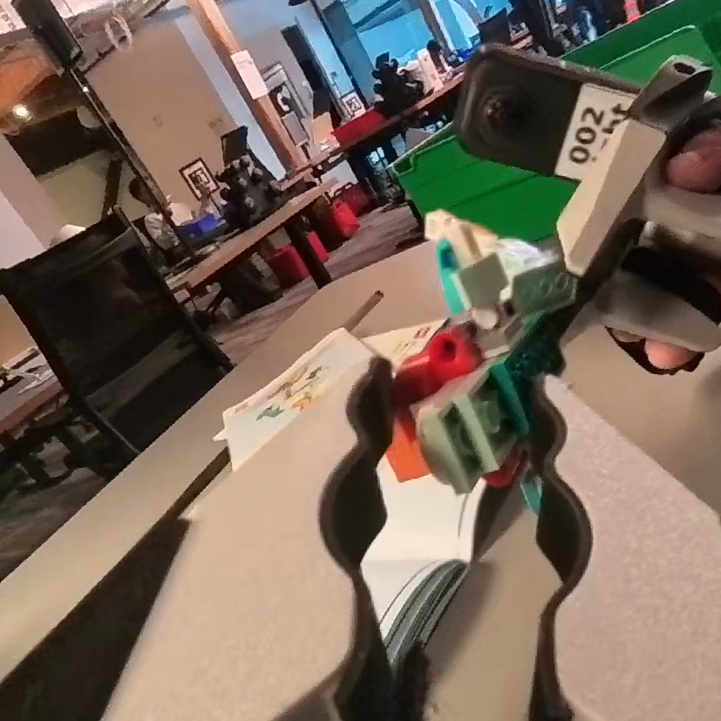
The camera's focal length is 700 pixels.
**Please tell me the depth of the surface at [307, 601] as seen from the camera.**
80 mm

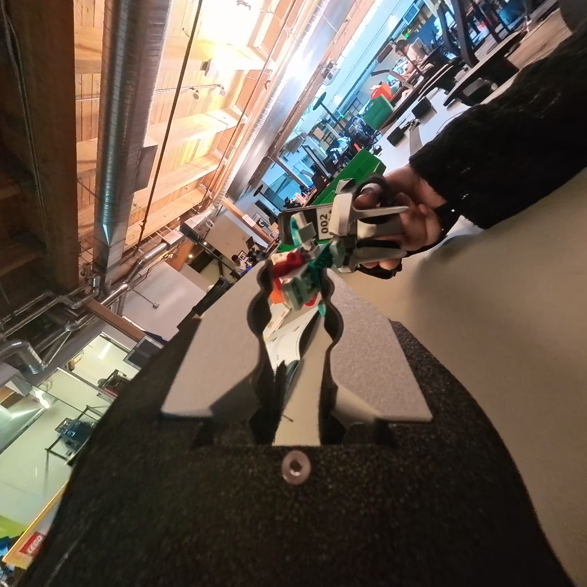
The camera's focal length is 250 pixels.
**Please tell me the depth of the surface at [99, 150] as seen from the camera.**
2653 mm

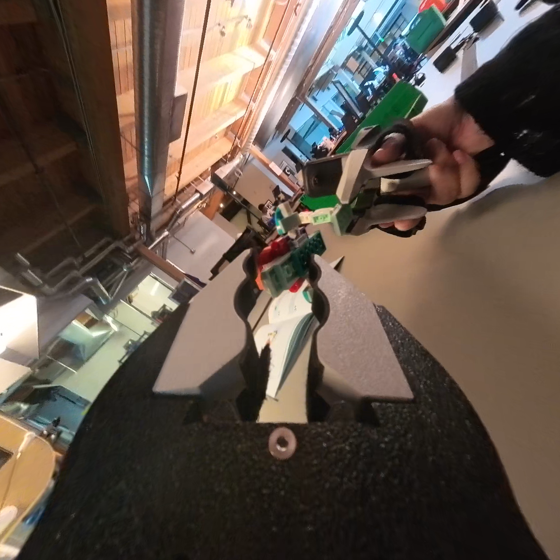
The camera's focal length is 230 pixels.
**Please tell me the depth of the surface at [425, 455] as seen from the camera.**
51 mm

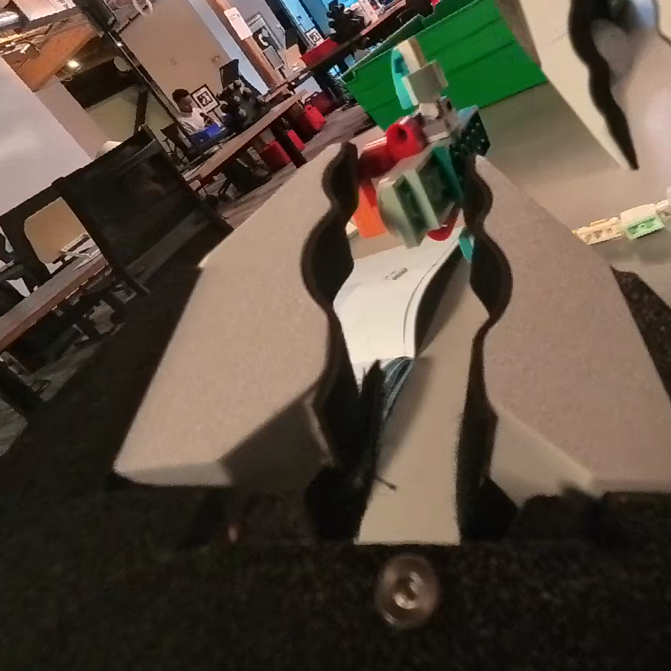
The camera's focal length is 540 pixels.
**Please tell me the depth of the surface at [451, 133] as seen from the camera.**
136 mm

